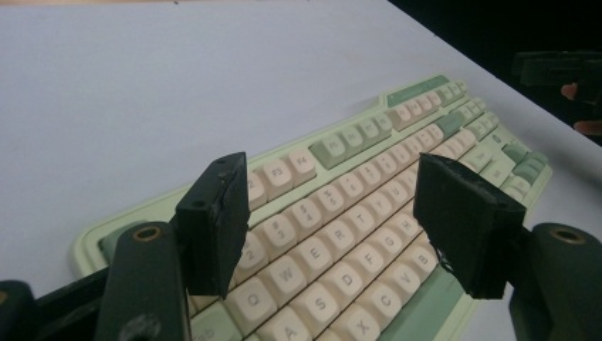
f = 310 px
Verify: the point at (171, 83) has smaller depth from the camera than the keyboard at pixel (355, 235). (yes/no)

no

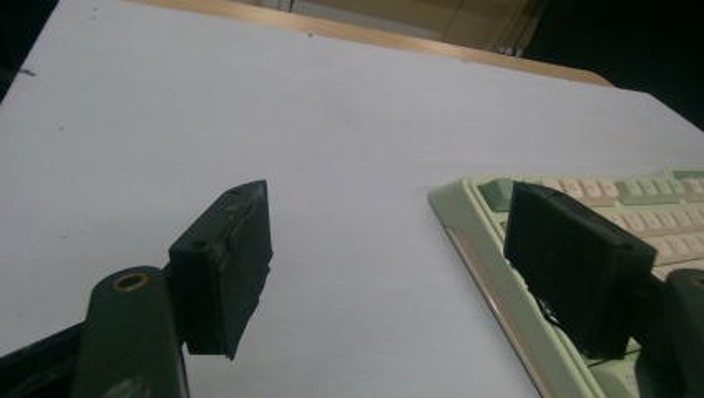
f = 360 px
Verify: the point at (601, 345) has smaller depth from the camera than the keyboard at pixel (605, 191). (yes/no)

yes

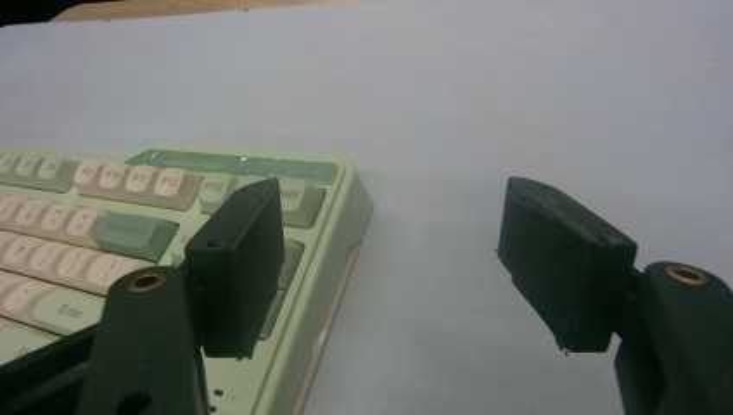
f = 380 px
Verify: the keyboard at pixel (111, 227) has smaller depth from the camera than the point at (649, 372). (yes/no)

no

